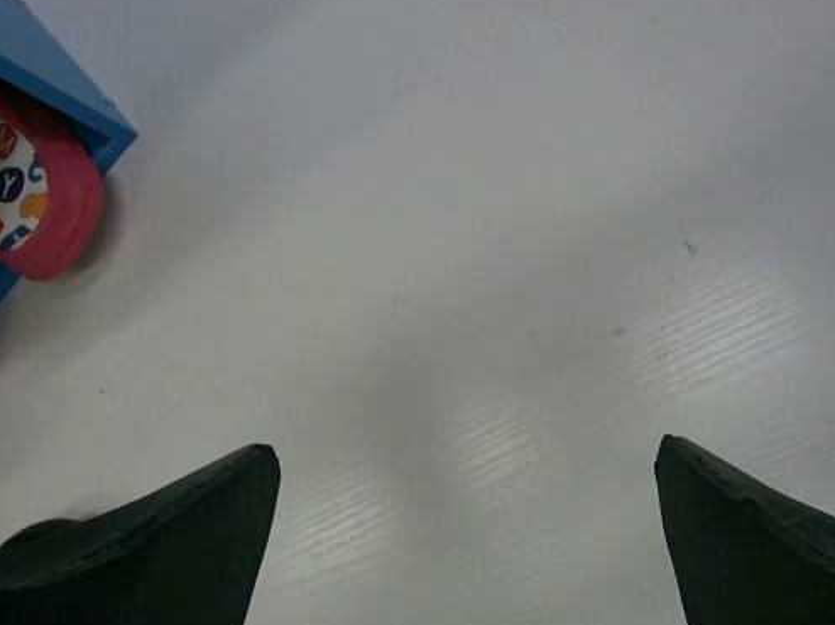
<question>Which way is the shoe @ 21,176 from the fingertips, left or right, and how far?</question>
<answer>left by 278 mm</answer>
<question>From where this photo was taken, how far away is the shoe @ 21,176?</question>
<answer>402 mm</answer>
